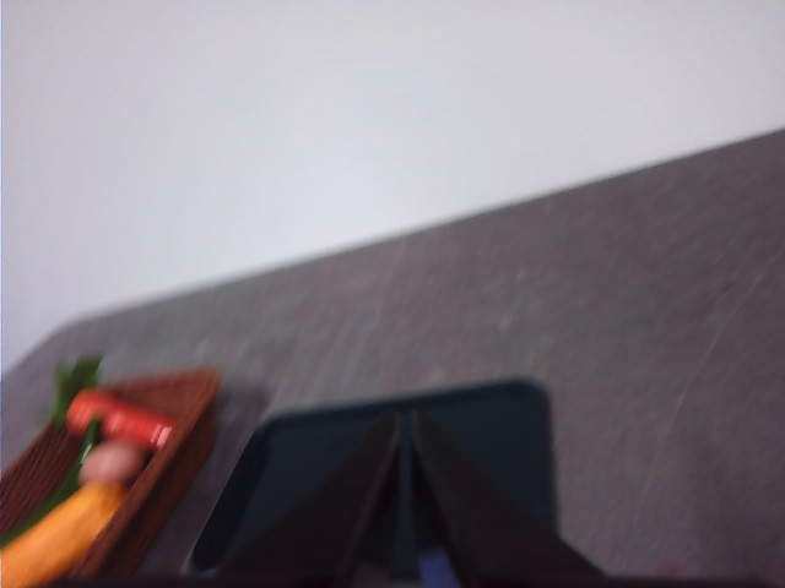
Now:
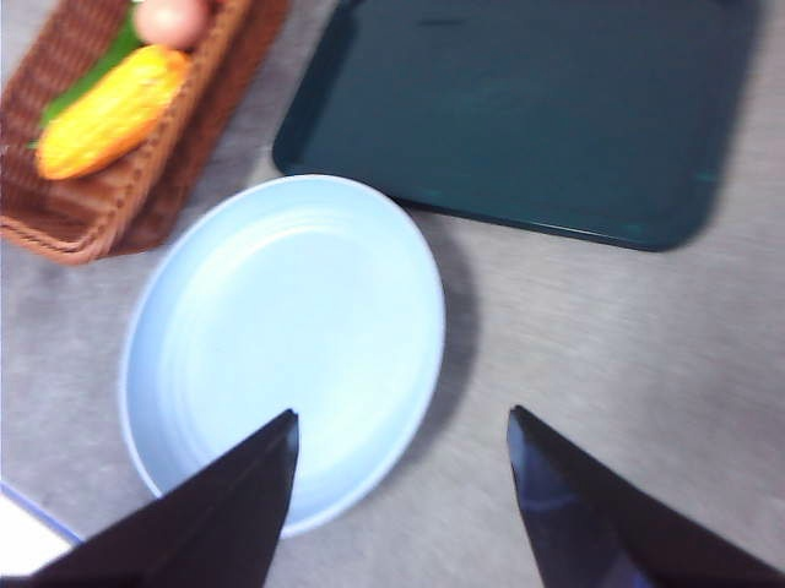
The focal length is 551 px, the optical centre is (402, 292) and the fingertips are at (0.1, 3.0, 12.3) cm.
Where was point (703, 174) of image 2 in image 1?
[538, 509]
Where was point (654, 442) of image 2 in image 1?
out of view
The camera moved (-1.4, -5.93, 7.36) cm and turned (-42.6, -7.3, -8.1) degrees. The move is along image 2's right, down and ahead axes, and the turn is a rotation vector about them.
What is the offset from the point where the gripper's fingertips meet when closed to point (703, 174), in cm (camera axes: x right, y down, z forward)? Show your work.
In image 1: (538, 509)
Lens distortion: small
Corrected for the turn = (538, 509) rotated by (42.6, 7.3, 8.1) degrees = (613, 104)
Shift in x = 613 − 703 = -90 px
Pixels from centre = 613 − 402 = 211 px
Depth = (focal length × move right − pixels from centre × move ahead) ÷ shift = (551 × (-1.4) − 211 × 7.36) ÷ (-90) = (-771.4 − 1552.96) ÷ (-90) = -2324.36 ÷ (-90) = 25.8 cm
Right of the camera = (x − centre x) × depth ÷ focal length = (703 − 402) × 25.8 ÷ 551 = 14.1 cm
Down from the camera = (y − centre y) × depth ÷ focal length = (174 − 292) × 25.8 ÷ 551 = -5.5 cm
From the fingertips = (right, down, depth) − fingertips = (14.1, -5.5, 25.8) − (0.1, 3.0, 12.3) = (14.0, -8.5, 13.5) cm
Between the fingers? no
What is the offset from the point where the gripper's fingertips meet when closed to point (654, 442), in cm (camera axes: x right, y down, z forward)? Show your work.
In image 1: out of view, so can't triangulate
Estimated depth ≈ 23.8 cm
Right of the camera = (x − centre x) × depth ÷ focal length = (654 − 402) × 23.8 ÷ 551 = 10.9 cm
Down from the camera = (y − centre y) × depth ÷ focal length = (442 − 292) × 23.8 ÷ 551 = 6.5 cm
From the fingertips = (right, down, depth) − fingertips = (10.9, 6.5, 23.8) − (0.1, 3.0, 12.3) = (10.8, 3.5, 11.5) cm
Between the fingers? no
